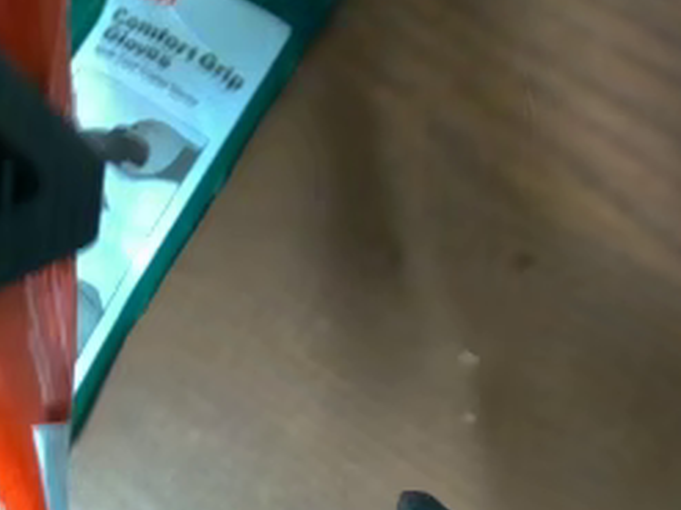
**Question:** From the camera, how far is pixel x=527, y=390? A rough figure will do.
**Answer:** Approximately 28 cm

**Question:** Quick one: depth of pixel x=164, y=139? A rough figure will do.
**Answer:** Approximately 29 cm

**Question:** Need depth of pixel x=150, y=202 from the camera. A rough figure will do.
**Answer:** Approximately 28 cm

**Question:** Quick one: depth of pixel x=100, y=39? A rough figure will do.
**Answer:** Approximately 29 cm

**Question:** depth of pixel x=442, y=387
A rough figure will do.
**Answer:** Approximately 28 cm

